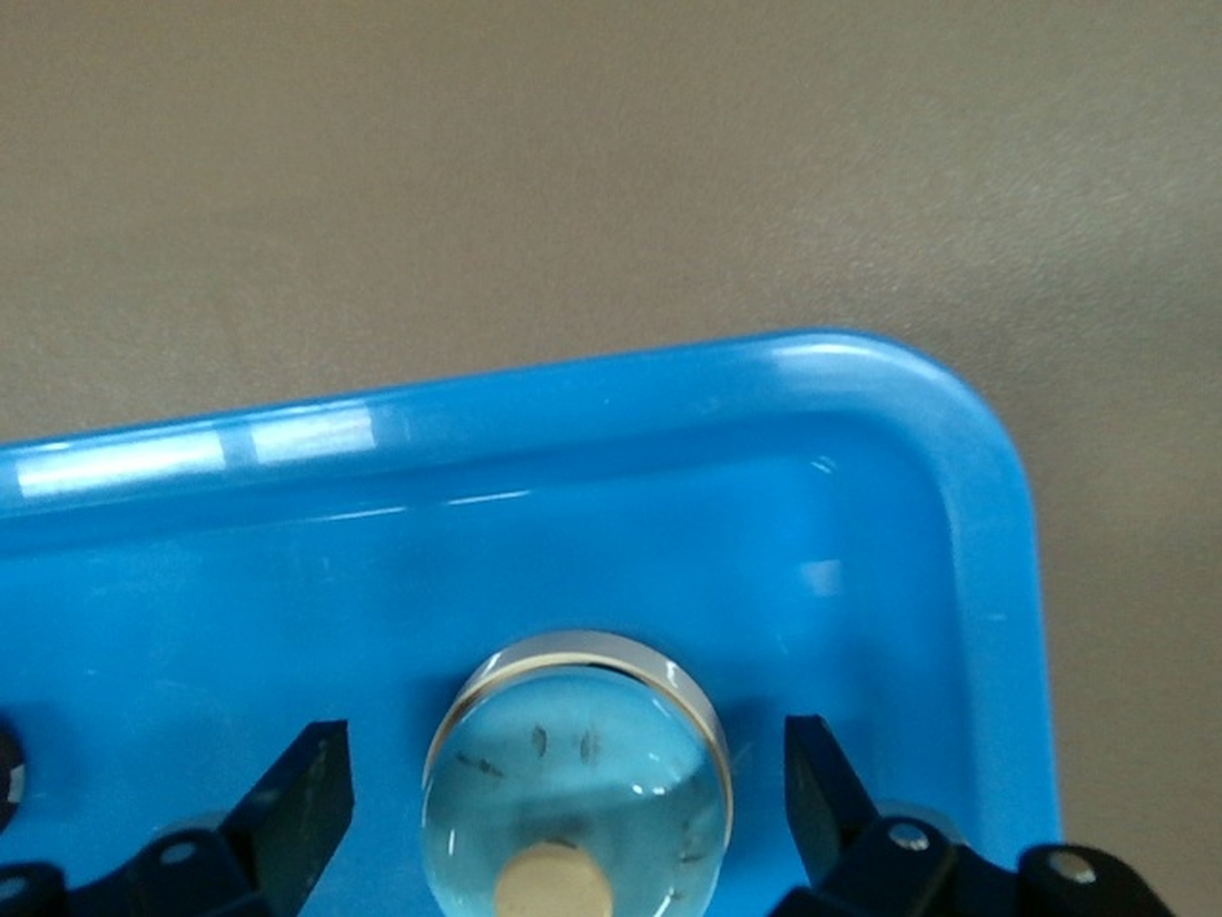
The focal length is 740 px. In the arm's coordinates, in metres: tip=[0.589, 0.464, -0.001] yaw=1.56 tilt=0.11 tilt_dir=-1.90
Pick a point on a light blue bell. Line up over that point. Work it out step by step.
Light blue bell: at (575, 765)
Going straight down, the gripper lands at: (566, 730)
Error right in the picture ≈ 0.007 m
Error up in the picture ≈ 0.008 m (measured parallel to the ground, though from here the point appears below the landing spot)
Picture right, in the arm's axes = (cos(yaw), sin(yaw)) = (cos(1.56), sin(1.56)) = (0.011, 1.000)
Picture up, in the arm's axes = (-sin(yaw), cos(yaw)) = (-1.000, 0.011)
Move = error right × picture right + error up × picture up = 0.007 × (0.011, 1.000) + 0.008 × (-1.000, 0.011) = (-0.008, 0.007) m
Target = tip + move = (0.589, 0.464) + (-0.008, 0.007) = (0.581, 0.471) m
Distance to move = √((-0.008)² + 0.007²) = 0.011 m
Lined up to begin with (within 0.02 m)? 0.011 < 0.02, so yes
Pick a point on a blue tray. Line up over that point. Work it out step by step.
Blue tray: at (575, 390)
Going straight down, the gripper lands at: (566, 730)
Error right in the picture ≈ 0.008 m
Error up in the picture ≈ 0.074 m
Picture right, in the arm's axes = (cos(yaw), sin(yaw)) = (cos(1.56), sin(1.56)) = (0.011, 1.000)
Picture up, in the arm's axes = (-sin(yaw), cos(yaw)) = (-1.000, 0.011)
Move = error right × picture right + error up × picture up = 0.008 × (0.011, 1.000) + 0.074 × (-1.000, 0.011) = (-0.074, 0.009) m
Target = tip + move = (0.589, 0.464) + (-0.074, 0.009) = (0.515, 0.473) m
Distance to move = √((-0.074)² + 0.009²) = 0.075 m
Lined up to begin with (within 0.02 m)? 0.075 ≥ 0.02, so no
